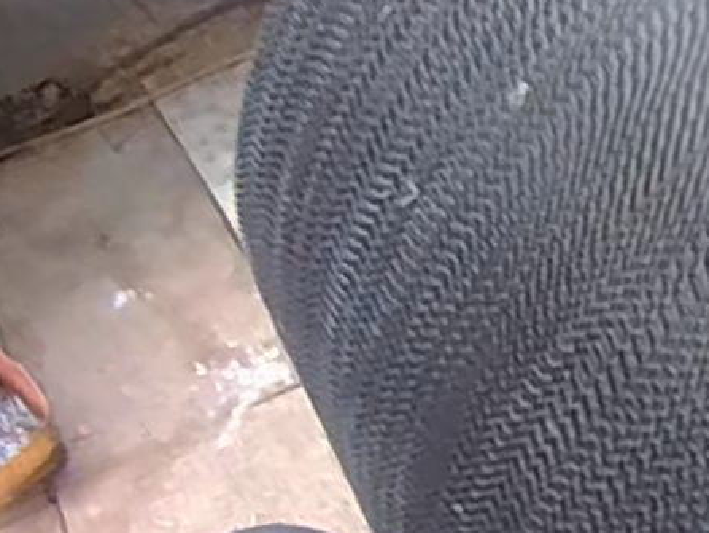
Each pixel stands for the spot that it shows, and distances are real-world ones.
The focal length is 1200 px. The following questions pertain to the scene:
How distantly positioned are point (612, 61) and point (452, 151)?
0.088 metres

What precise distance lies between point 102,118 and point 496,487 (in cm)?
105.0

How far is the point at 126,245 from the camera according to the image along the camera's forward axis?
1.346 meters

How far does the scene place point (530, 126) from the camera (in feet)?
1.705

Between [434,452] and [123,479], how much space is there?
673mm

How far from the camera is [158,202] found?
1.387m

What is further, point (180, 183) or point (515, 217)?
point (180, 183)

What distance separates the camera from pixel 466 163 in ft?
1.777

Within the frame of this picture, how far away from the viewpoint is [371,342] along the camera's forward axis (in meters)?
0.599

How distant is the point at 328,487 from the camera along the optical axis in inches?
43.82

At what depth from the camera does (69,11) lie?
1456 millimetres

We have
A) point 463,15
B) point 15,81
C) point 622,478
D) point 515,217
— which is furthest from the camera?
point 15,81

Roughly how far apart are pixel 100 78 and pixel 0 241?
267mm

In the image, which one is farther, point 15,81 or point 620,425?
point 15,81

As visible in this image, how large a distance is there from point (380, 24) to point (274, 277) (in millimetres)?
179

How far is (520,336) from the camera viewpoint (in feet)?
1.630

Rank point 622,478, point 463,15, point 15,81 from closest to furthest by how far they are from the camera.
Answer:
point 622,478 < point 463,15 < point 15,81

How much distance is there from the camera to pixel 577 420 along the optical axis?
465mm

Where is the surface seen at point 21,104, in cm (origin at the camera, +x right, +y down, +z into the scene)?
(-41.0, -20.0, 149.5)

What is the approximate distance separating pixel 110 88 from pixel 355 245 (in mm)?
979

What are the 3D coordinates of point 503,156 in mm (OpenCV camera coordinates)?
(65, -48, 524)

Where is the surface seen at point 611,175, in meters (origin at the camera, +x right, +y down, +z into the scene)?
(0.104, -0.037, 0.479)
